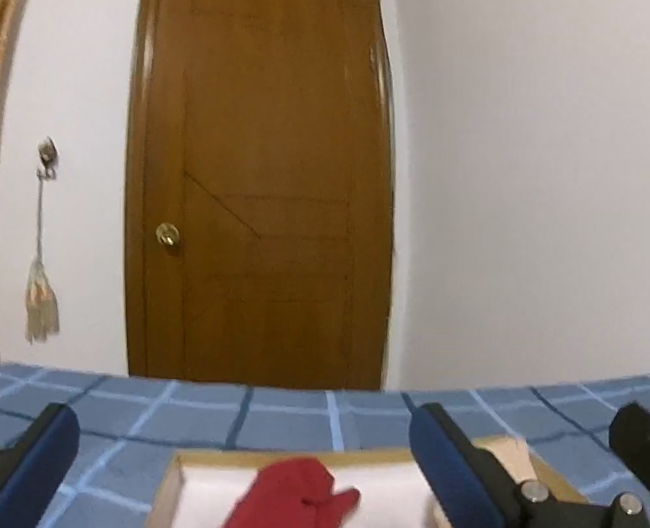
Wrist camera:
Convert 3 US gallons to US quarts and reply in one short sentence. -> 3 US gallons equal 12 US quarts.
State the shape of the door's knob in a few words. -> Round and knob-like
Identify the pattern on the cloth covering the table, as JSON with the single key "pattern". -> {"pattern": "plaid"}
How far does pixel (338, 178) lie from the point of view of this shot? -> 4.4 ft from the camera.
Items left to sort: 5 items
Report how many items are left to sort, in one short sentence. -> There are 5 items left to sort.
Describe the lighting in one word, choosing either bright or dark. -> Bright
